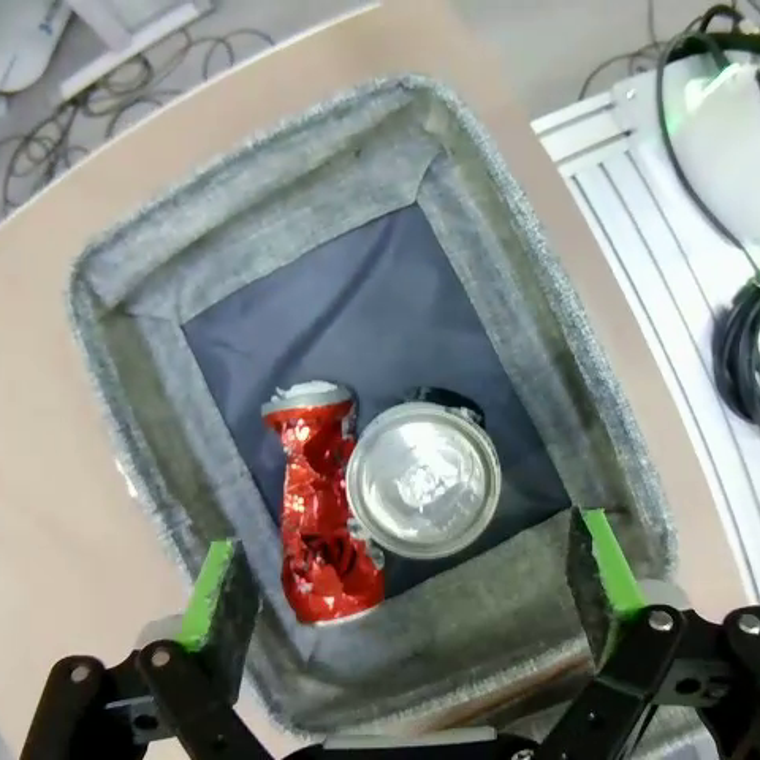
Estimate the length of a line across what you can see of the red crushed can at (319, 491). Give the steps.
Actual size ≈ 12.3 cm
Edge pixels: (304, 384), (338, 619)
Size in the image = √((338 − 304)² + (619 − 384)²) = 237 px
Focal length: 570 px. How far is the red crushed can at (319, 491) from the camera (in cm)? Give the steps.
Depth = focal length × actual size / size in the image = 570 × 12.3 / 237 = 29.6 cm
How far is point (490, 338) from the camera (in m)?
0.320
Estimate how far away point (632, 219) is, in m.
0.454
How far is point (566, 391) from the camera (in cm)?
31.5
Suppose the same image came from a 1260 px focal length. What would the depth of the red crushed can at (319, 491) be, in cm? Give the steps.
Depth = focal length × actual size / size in the image = 1260 × 12.3 / 237 = 65.4 cm
